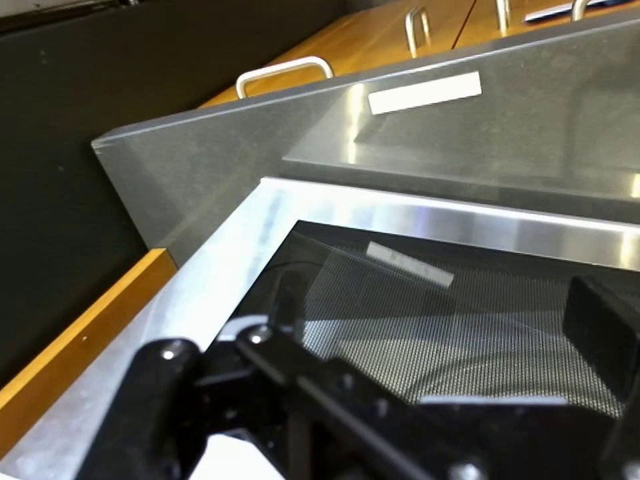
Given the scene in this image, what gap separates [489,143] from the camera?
1.107 feet

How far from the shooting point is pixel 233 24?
71.1 centimetres

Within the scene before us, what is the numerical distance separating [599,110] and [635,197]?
0.07 meters

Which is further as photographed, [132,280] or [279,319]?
[132,280]

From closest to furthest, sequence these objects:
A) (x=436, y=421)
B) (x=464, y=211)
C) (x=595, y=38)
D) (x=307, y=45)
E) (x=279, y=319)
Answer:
(x=436, y=421) < (x=279, y=319) < (x=595, y=38) < (x=464, y=211) < (x=307, y=45)

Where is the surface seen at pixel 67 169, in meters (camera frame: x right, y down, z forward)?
(-0.229, -0.064, 0.459)

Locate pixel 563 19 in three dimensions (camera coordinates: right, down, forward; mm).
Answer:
(226, -204, 441)

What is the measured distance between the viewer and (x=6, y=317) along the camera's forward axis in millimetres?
406

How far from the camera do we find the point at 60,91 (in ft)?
1.50

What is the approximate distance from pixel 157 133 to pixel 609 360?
15.71 inches

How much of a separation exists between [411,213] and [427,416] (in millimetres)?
310

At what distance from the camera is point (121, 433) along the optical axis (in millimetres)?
85

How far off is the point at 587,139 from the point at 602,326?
223 mm

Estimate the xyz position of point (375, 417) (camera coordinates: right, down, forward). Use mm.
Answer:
(9, 30, 82)

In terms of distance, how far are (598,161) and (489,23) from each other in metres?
0.27

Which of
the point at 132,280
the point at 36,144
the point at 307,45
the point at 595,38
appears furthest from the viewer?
the point at 307,45

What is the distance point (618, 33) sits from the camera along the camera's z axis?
278mm

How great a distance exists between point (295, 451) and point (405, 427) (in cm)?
3.0

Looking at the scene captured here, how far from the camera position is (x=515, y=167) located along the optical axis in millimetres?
340

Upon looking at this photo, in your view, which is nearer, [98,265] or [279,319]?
[279,319]

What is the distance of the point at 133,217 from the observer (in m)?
0.51

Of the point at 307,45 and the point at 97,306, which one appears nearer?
the point at 97,306

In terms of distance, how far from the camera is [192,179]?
450 mm
